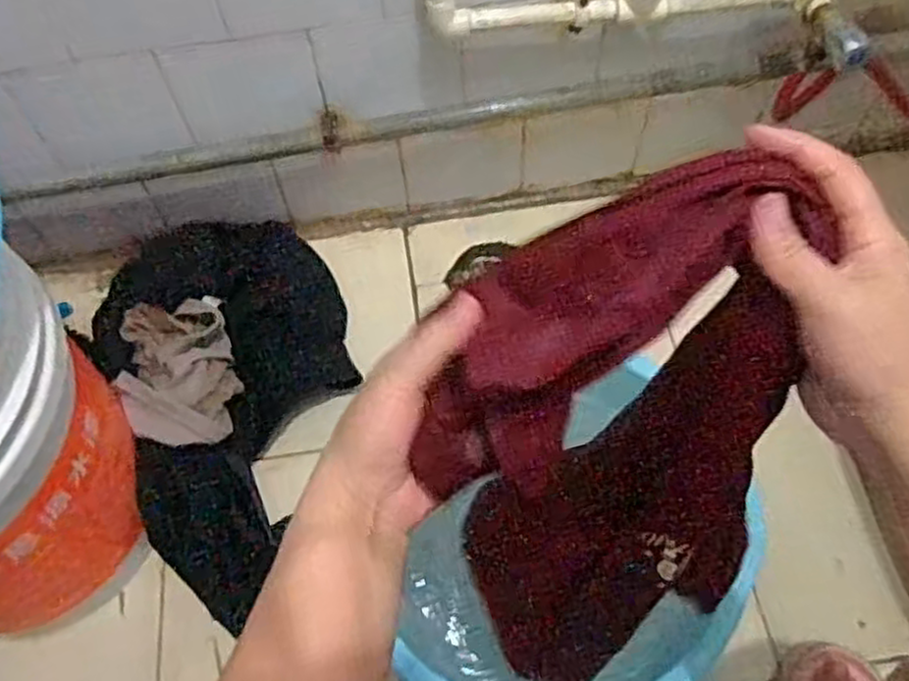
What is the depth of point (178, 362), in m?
0.747
